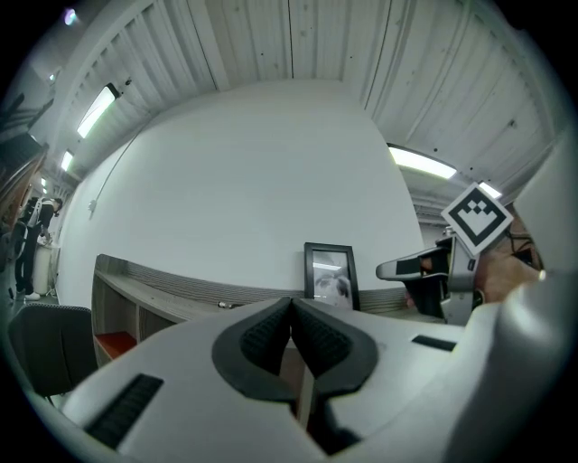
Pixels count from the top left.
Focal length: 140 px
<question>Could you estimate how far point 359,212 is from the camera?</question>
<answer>about 0.337 metres</answer>
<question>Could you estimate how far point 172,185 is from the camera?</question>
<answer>about 0.420 metres</answer>
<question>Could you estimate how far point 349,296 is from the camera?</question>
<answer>about 0.243 metres</answer>
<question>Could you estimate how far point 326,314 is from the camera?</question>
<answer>about 0.079 metres</answer>
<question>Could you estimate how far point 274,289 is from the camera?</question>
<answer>about 0.278 metres</answer>
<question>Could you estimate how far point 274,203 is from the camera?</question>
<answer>about 0.358 metres</answer>
